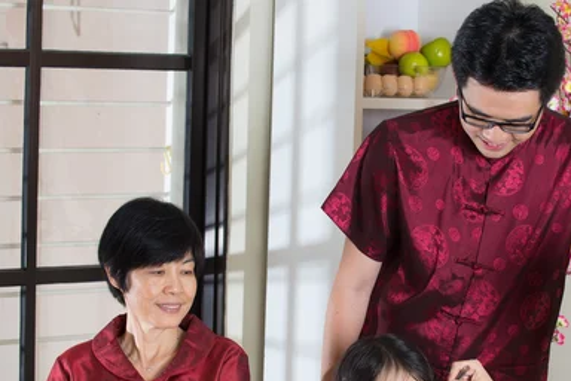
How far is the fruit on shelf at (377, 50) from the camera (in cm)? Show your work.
Endpoints: (379, 37), (379, 66)
True span ~ 7.4 cm
Span in pixels = 66 - 37 = 29 px
Focal length ~ 2110 px
Distance = focal length * true span / span in pixels = 2110 * 7.4 / 29 = 538.4 cm
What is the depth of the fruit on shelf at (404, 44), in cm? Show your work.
Endpoints: (388, 44), (421, 44)
True span ~ 8.6 cm
Span in pixels = 421 - 388 = 33 px
Distance = focal length * true span / span in pixels = 2110 * 8.6 / 33 = 549.9 cm
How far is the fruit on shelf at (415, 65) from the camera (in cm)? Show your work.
Endpoints: (398, 64), (428, 64)
True span ~ 8.0 cm
Span in pixels = 428 - 398 = 30 px
Distance = focal length * true span / span in pixels = 2110 * 8.0 / 30 = 562.7 cm
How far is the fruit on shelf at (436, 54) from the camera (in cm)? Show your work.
Endpoints: (420, 51), (451, 51)
True span ~ 8.0 cm
Span in pixels = 451 - 420 = 31 px
Distance = focal length * true span / span in pixels = 2110 * 8.0 / 31 = 544.5 cm
